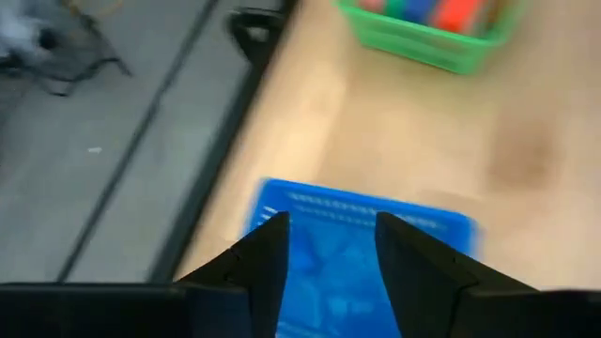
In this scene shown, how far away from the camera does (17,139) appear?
1929 mm

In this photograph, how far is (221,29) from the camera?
1760 millimetres

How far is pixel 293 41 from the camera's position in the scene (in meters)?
0.369

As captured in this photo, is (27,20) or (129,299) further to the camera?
(27,20)

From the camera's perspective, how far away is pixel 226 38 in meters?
1.715

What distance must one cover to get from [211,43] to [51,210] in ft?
4.100

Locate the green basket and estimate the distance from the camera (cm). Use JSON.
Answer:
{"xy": [423, 42], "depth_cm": 27.3}

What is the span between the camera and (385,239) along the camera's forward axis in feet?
0.308

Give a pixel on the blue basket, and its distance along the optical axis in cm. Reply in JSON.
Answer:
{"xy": [362, 248], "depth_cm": 25.2}

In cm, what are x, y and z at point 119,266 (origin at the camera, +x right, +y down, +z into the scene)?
(-80.8, 41.3, 132.7)

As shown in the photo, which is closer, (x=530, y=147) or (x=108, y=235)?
(x=530, y=147)

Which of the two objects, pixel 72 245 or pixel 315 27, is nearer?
pixel 315 27

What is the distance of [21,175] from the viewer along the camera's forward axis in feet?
5.841

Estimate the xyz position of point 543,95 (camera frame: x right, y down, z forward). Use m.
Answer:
(0.205, -0.066, 0.257)

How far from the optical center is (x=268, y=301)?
0.073 metres

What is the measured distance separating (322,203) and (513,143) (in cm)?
16.6

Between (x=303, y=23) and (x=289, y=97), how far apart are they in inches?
4.28

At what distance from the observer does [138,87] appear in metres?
1.782
